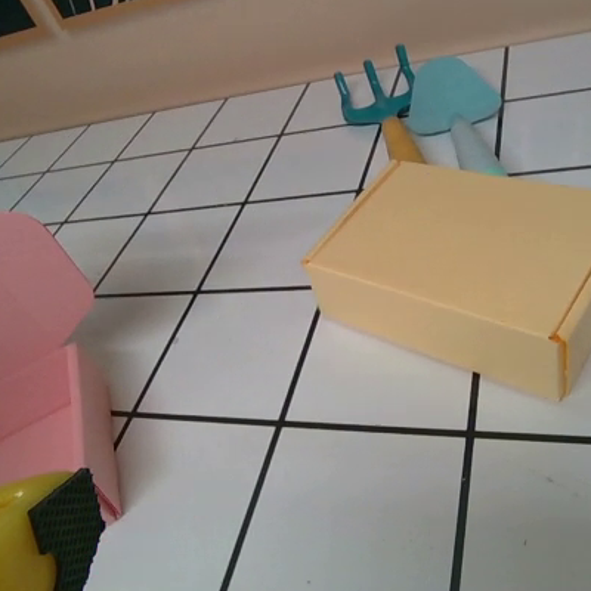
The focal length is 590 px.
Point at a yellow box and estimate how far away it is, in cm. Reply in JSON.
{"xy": [491, 275], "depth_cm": 28.0}
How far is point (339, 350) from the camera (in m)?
0.333
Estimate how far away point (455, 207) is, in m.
0.324
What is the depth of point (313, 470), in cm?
28.4
